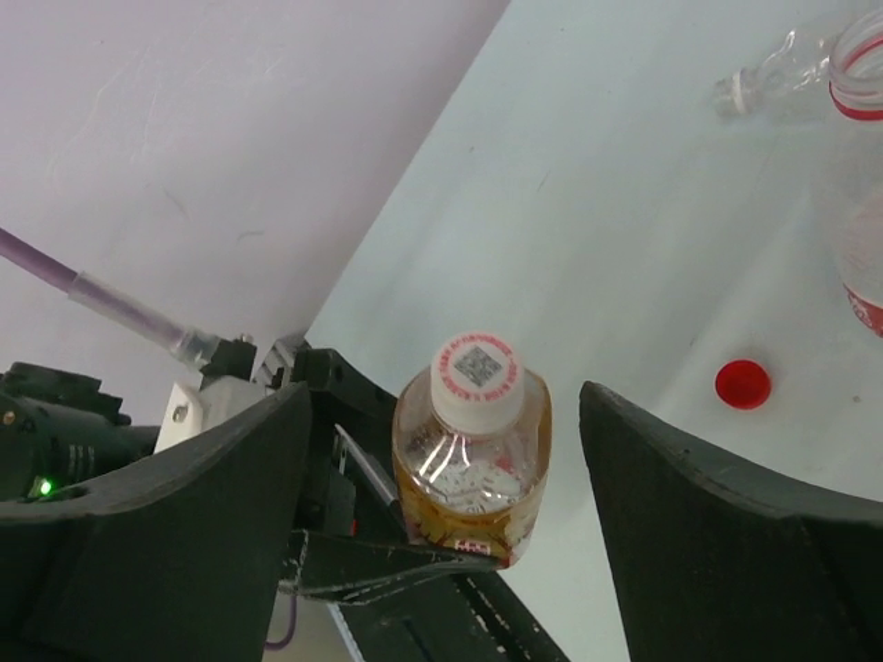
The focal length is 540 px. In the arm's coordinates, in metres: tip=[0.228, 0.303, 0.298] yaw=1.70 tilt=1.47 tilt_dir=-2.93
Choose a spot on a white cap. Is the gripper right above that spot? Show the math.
White cap: pixel (476, 373)
Where the gripper would land: (487, 417)
Offset right in the picture: about 0.000 m
Offset up in the picture: about 0.013 m
Picture right, in the arm's axes = (cos(yaw), sin(yaw)) = (cos(1.70), sin(1.70)) = (-0.129, 0.992)
Picture up, in the arm's axes = (-sin(yaw), cos(yaw)) = (-0.992, -0.129)
Move = offset right * picture right + offset up * picture up = 0.000 * (-0.129, 0.992) + 0.013 * (-0.992, -0.129) = (-0.013, -0.002) m
Target = tip + move = (0.228, 0.303) + (-0.013, -0.002) = (0.215, 0.301) m
Length of the move = sqrt((-0.013)^2 + (-0.002)^2) = 0.013 m
Lined up (within 0.02 m)? 0.013 < 0.02, so yes
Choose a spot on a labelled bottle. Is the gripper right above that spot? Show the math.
Labelled bottle: pixel (473, 417)
Where the gripper would land: (487, 417)
Offset right in the picture: about -0.007 m
Offset up in the picture: about 0.003 m
Picture right, in the arm's axes = (cos(yaw), sin(yaw)) = (cos(1.70), sin(1.70)) = (-0.129, 0.992)
Picture up, in the arm's axes = (-sin(yaw), cos(yaw)) = (-0.992, -0.129)
Move = offset right * picture right + offset up * picture up = -0.007 * (-0.129, 0.992) + 0.003 * (-0.992, -0.129) = (-0.002, -0.007) m
Target = tip + move = (0.228, 0.303) + (-0.002, -0.007) = (0.226, 0.296) m
Length of the move = sqrt((-0.002)^2 + (-0.007)^2) = 0.007 m
Lined up (within 0.02 m)? 0.007 < 0.02, so yes
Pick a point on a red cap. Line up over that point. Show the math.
Red cap: pixel (742, 385)
Where the gripper would land: (487, 417)
Offset right in the picture: about 0.028 m
Offset up in the picture: about 0.093 m
Picture right, in the arm's axes = (cos(yaw), sin(yaw)) = (cos(1.70), sin(1.70)) = (-0.129, 0.992)
Picture up, in the arm's axes = (-sin(yaw), cos(yaw)) = (-0.992, -0.129)
Move = offset right * picture right + offset up * picture up = 0.028 * (-0.129, 0.992) + 0.093 * (-0.992, -0.129) = (-0.096, 0.016) m
Target = tip + move = (0.228, 0.303) + (-0.096, 0.016) = (0.132, 0.319) m
Length of the move = sqrt((-0.096)^2 + 0.016^2) = 0.097 m
Lined up before the move (within 0.02 m)? 0.097 >= 0.02, so no
